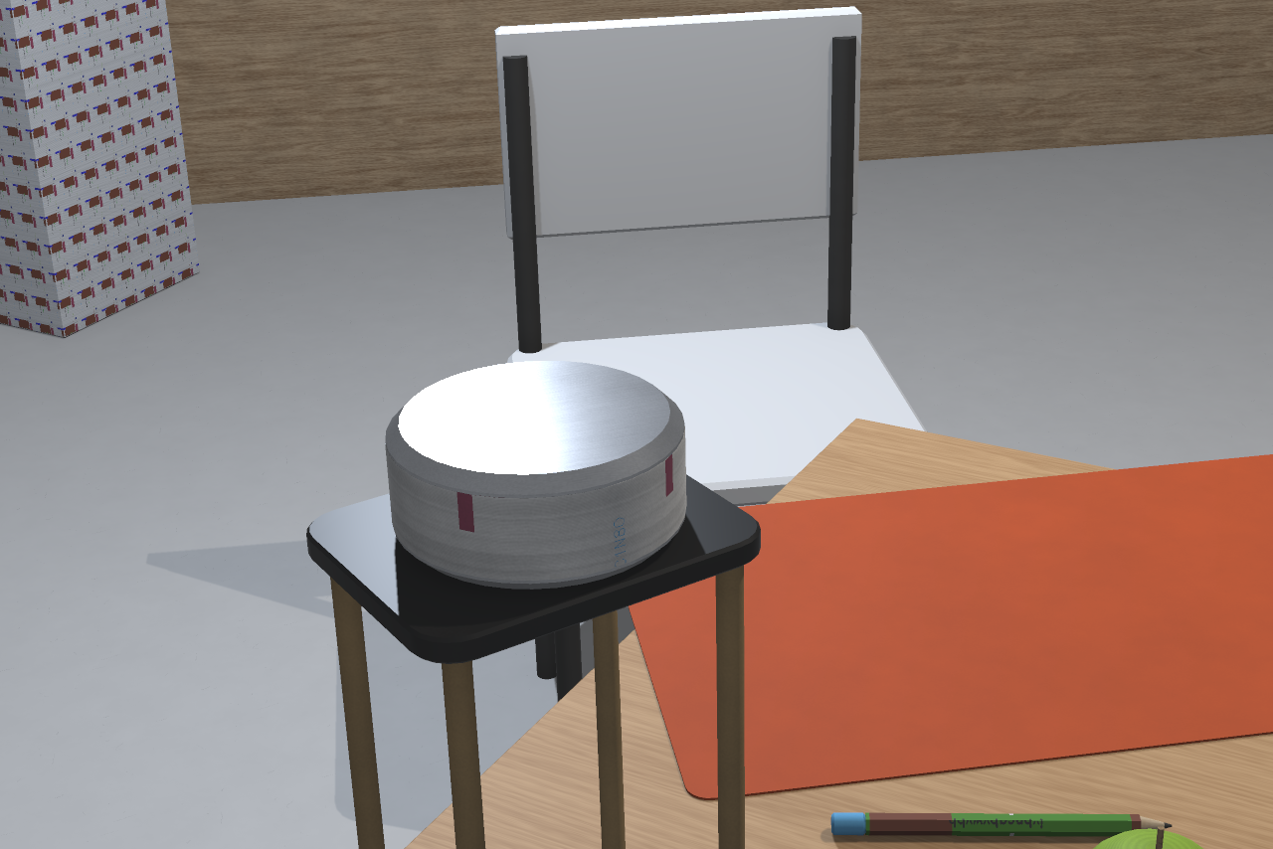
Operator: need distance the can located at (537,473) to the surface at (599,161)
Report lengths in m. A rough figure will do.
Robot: My estimate is 1.8 m.
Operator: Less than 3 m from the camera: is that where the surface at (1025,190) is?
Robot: Nope.
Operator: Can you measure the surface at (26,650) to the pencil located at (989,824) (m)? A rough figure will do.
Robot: About 2.1 m, straight-line.
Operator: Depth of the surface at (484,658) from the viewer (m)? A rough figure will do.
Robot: 2.6 m.
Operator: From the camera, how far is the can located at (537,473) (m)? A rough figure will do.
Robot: The camera is 0.5 m from the can located at (537,473).
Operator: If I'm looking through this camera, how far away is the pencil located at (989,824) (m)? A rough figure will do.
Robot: The camera is 0.9 m from the pencil located at (989,824).
